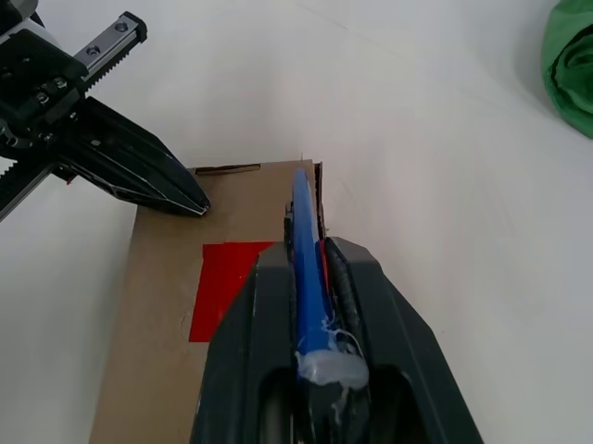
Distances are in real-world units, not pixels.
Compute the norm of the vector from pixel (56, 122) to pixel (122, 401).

11.7cm

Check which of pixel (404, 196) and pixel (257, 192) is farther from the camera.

pixel (404, 196)

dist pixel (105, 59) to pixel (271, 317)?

15.6cm

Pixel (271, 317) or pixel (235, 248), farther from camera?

pixel (235, 248)

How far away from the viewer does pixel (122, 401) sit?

13.9cm

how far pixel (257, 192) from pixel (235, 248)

3.1cm

